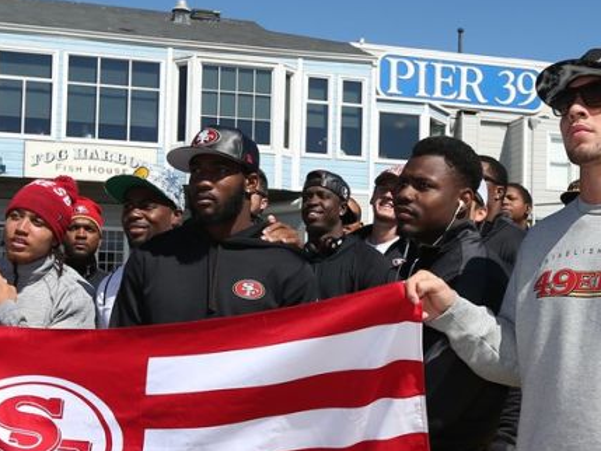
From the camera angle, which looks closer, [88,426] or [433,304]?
[433,304]

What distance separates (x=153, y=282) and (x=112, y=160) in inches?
843

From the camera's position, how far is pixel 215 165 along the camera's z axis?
4103 mm

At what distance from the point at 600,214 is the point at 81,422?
6.39 feet

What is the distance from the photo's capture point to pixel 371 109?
26.9 m

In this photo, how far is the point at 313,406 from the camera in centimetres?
318

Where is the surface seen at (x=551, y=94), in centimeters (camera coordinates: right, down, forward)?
(64, -33, 264)

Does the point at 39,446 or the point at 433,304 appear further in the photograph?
the point at 39,446

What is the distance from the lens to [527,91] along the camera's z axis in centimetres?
2762

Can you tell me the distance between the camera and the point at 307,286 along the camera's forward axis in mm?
4040

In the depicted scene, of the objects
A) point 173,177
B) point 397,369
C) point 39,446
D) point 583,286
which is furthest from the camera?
point 173,177

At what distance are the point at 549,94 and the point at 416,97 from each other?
2510 cm

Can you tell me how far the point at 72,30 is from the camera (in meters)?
25.7

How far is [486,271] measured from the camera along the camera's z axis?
3.44m

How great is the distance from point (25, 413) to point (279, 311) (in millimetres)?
1079

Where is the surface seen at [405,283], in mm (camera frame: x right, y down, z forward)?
(309, 170, 3010)

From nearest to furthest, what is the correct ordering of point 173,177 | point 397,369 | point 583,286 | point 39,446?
point 583,286 → point 397,369 → point 39,446 → point 173,177

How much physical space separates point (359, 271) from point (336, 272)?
0.11 m

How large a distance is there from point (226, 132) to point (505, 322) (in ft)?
5.99

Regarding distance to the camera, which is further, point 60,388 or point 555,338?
point 60,388

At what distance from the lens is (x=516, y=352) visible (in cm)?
275

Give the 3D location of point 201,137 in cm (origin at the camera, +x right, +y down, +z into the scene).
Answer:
(-40, -35, 425)

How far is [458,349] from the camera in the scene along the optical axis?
2.82m
